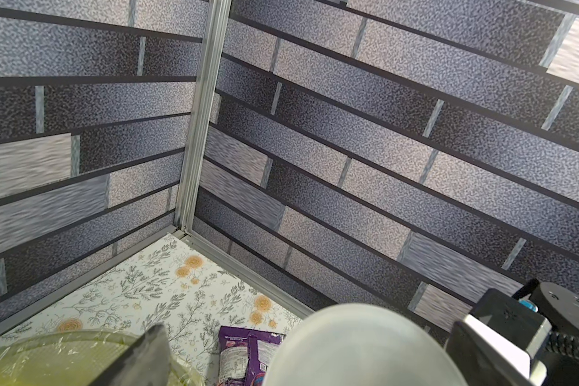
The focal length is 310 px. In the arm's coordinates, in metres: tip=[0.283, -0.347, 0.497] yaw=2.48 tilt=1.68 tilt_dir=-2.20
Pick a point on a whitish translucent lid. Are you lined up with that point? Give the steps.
Whitish translucent lid: pixel (359, 363)
Going straight down, the gripper lands at: (304, 335)
Gap right in the picture ≈ 0.014 m
Gap up in the picture ≈ -0.011 m
Picture right, in the arm's axes = (cos(yaw), sin(yaw)) = (cos(2.48), sin(2.48)) = (-0.789, 0.614)
Picture up, in the arm's axes = (-sin(yaw), cos(yaw)) = (-0.614, -0.789)
Move = gap right × picture right + gap up × picture up = 0.014 × (-0.789, 0.614) + (-0.011) × (-0.614, -0.789) = (-0.004, 0.017) m
Target = tip + move = (0.283, -0.347) + (-0.004, 0.017) = (0.279, -0.330) m
Distance to move = √((-0.004)² + 0.017²) = 0.017 m
Lined up (within 0.02 m)? 0.017 < 0.02, so yes
